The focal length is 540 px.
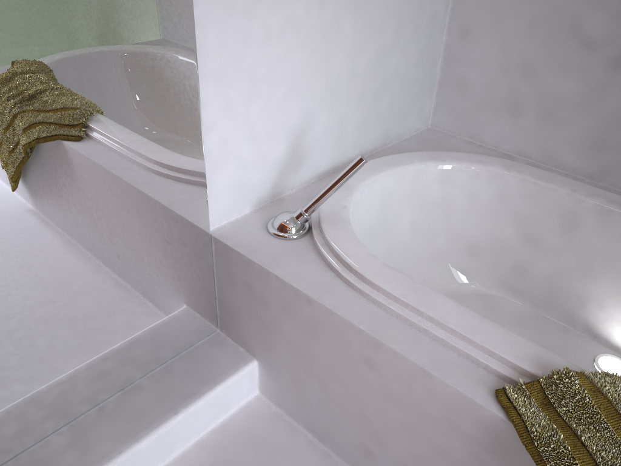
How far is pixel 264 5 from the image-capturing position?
121 cm

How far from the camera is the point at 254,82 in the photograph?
50.5 inches

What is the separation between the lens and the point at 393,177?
1649 mm

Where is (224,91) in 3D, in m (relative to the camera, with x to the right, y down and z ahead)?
(-0.20, -0.32, 1.23)

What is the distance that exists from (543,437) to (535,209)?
92 centimetres

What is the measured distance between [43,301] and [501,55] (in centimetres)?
151

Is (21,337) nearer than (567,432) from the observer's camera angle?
No

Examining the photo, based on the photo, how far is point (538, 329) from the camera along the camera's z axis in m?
1.67

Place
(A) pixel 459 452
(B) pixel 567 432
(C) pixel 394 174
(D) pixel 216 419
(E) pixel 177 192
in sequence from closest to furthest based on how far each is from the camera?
(B) pixel 567 432 → (A) pixel 459 452 → (E) pixel 177 192 → (D) pixel 216 419 → (C) pixel 394 174

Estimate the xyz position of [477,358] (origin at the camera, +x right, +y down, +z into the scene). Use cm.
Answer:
(32, 24, 101)

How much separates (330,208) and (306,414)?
533 mm

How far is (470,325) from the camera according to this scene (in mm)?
1061

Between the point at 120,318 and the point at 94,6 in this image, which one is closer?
the point at 94,6

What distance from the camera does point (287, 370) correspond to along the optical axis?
135cm

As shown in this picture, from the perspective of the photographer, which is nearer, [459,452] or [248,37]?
[459,452]

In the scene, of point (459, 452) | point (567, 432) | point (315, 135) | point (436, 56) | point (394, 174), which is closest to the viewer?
point (567, 432)

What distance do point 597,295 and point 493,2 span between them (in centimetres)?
96

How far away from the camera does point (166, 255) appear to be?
4.15 ft

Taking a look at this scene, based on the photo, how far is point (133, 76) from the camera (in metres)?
1.02

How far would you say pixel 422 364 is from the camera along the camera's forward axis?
1016 mm

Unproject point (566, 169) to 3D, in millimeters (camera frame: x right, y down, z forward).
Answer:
(826, -205, 1737)

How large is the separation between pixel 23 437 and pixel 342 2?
128cm

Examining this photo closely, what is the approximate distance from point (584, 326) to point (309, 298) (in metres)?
0.98
